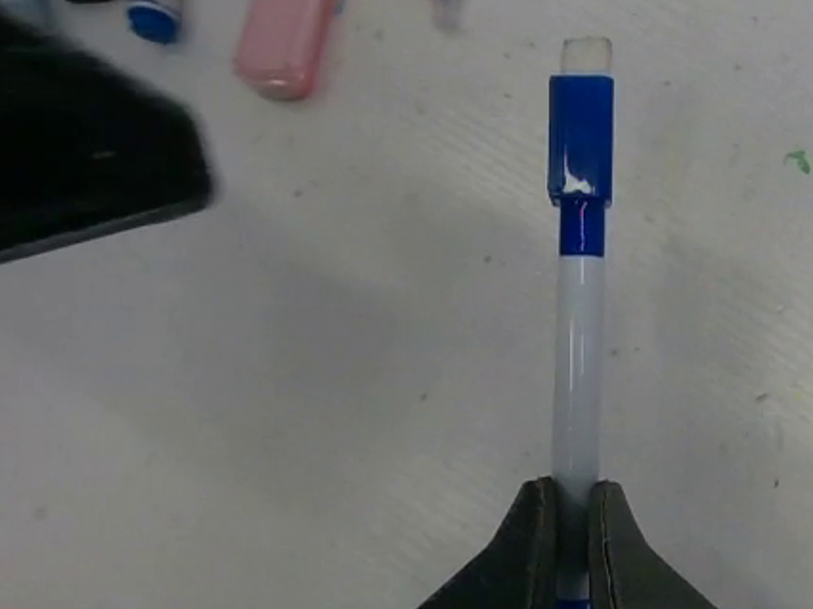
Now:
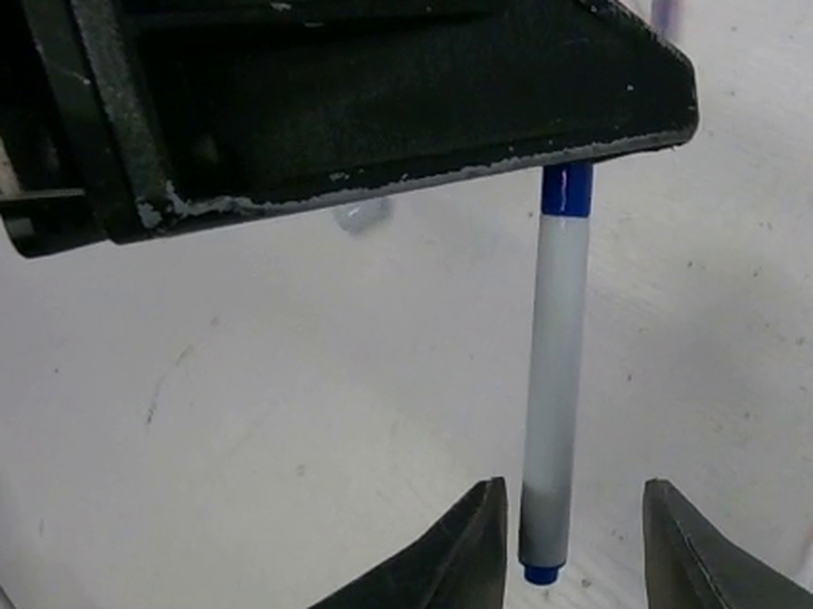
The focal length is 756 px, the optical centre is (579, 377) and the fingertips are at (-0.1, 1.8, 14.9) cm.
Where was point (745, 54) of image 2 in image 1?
out of view
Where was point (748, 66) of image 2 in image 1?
[552, 10]
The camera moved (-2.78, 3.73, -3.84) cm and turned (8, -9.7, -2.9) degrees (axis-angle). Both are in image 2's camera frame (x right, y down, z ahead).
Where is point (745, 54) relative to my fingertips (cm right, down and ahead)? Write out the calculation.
Same point in image 1: out of view, so can't triangulate
Estimated depth: about 28.6 cm
Right of the camera = (x - centre x) * depth / focal length = (745 - 579) * 28.6 / 756 = 6.3 cm
Down from the camera = (y - centre y) * depth / focal length = (54 - 377) * 28.6 / 756 = -12.2 cm
From the fingertips = (right, down, depth) - fingertips = (6.3, -12.2, 28.6) - (-0.1, 1.8, 14.9) = (6.4, -14.0, 13.7) cm
Between the fingers? no
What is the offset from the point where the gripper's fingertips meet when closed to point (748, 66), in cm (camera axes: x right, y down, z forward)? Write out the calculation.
Same point in image 1: (552, 10)
Lens distortion: small
Without the rotation = (552, 10) rotated by (-8, 9.7, 2.9) degrees = (694, 132)
Shift in y = 132 - 66 = 66 px
Pixels from centre = 132 - 377 = -245 px
Depth = (focal length * move down - pixels from centre * move ahead) / shift = (756 * 3.73 - (-245) * (-3.84)) / 66 = (2819.88 - 940.8) / 66 = 1879.08 / 66 = 28.5 cm
Right of the camera = (x - centre x) * depth / focal length = (748 - 579) * 28.5 / 756 = 6.4 cm
Down from the camera = (y - centre y) * depth / focal length = (66 - 377) * 28.5 / 756 = -11.7 cm
From the fingertips = (right, down, depth) - fingertips = (6.4, -11.7, 28.5) - (-0.1, 1.8, 14.9) = (6.5, -13.5, 13.6) cm
Between the fingers? no
